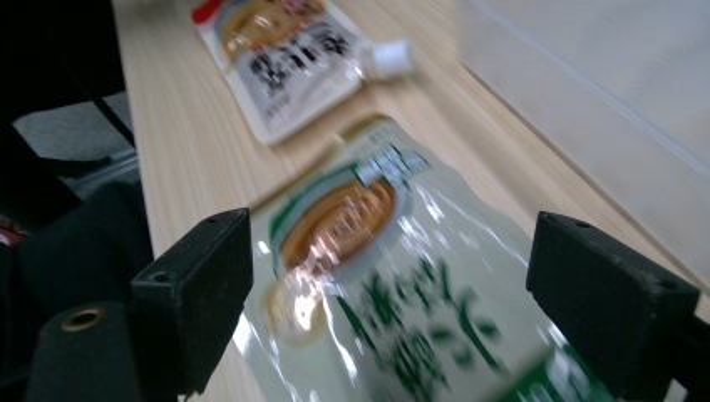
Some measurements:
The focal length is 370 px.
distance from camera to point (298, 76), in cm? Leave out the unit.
21.9
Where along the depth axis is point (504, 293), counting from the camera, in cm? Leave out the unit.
13.6
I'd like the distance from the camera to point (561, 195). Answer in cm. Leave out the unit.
16.3
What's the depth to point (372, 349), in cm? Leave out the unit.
13.6
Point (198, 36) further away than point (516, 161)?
Yes.
